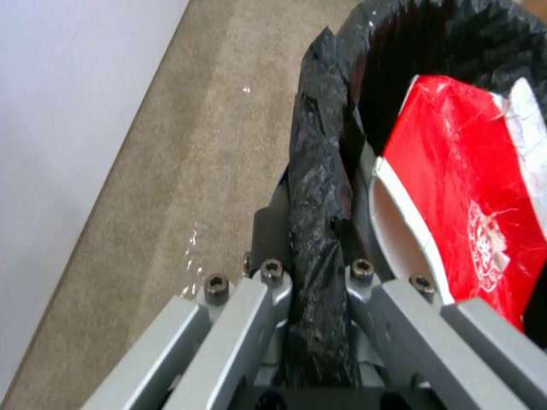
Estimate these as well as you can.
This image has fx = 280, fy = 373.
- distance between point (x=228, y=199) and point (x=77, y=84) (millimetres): 307
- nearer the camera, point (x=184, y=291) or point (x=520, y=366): point (x=520, y=366)
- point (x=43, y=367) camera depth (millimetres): 445
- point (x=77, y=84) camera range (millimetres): 450
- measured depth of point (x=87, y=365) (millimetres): 454
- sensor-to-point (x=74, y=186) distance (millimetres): 482
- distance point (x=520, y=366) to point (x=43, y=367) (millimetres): 596
